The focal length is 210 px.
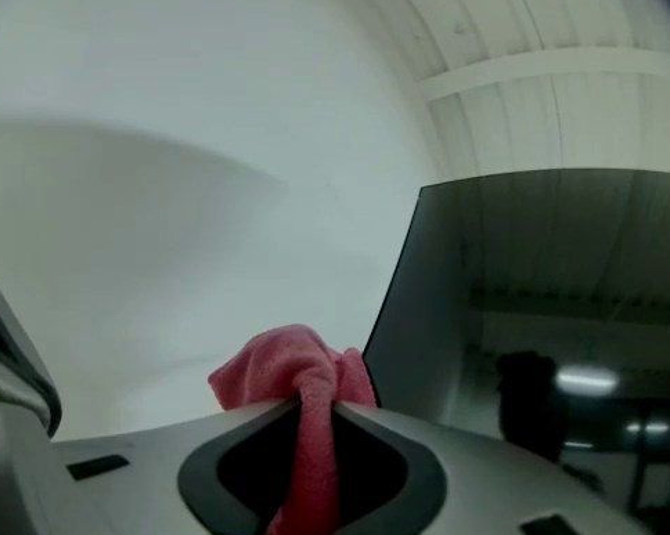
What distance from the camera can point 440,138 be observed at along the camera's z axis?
1.074 m

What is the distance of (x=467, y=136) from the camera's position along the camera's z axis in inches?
41.96

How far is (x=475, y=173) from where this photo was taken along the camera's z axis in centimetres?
119.6

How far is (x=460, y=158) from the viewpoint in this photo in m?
1.179

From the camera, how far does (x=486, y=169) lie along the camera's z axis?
114.2 centimetres

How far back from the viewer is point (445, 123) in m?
1.076

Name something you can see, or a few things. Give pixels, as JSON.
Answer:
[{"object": "cloth", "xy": [292, 387]}]
